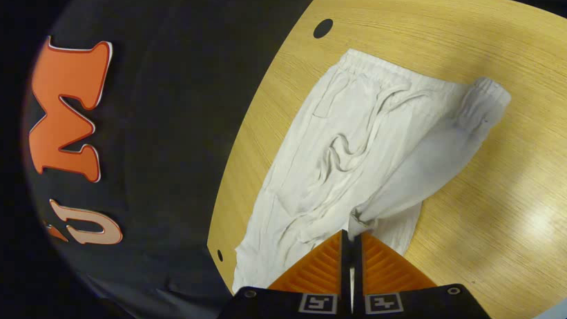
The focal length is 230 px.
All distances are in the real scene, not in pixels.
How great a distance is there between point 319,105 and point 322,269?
0.30m

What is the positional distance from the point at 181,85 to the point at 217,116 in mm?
142

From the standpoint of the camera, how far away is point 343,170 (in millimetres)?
294

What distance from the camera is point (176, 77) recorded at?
0.43 m

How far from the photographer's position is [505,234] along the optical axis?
11.7 cm

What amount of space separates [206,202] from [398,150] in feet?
2.25

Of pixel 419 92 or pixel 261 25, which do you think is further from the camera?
pixel 261 25

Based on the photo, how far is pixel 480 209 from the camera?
0.14m

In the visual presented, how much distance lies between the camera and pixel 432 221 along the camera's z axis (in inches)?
7.29

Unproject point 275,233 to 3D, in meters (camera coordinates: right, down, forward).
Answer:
(-0.022, 0.161, 0.412)

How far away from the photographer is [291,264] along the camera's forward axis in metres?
0.36

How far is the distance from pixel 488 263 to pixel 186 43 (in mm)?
631

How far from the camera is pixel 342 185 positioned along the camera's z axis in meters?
0.29

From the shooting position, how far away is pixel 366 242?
0.12 meters

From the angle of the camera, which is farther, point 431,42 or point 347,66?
point 347,66

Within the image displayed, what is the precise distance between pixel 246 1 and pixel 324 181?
469 millimetres

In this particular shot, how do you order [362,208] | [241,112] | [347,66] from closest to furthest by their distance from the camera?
[362,208] < [347,66] < [241,112]

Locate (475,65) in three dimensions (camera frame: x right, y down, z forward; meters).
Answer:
(0.205, -0.118, 0.153)

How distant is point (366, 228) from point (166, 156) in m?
0.57

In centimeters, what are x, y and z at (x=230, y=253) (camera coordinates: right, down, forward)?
(-18.7, 33.1, 63.5)

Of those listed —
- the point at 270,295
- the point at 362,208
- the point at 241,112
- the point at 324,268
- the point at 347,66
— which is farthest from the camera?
the point at 241,112

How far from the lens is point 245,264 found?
528mm

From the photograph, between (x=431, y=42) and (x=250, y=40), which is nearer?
(x=431, y=42)
